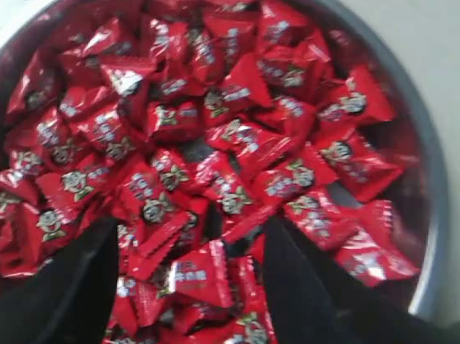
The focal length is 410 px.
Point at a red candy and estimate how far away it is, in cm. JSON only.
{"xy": [365, 172], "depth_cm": 20.2}
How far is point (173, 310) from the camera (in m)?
0.19
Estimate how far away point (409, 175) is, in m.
0.19
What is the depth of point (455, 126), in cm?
22.6
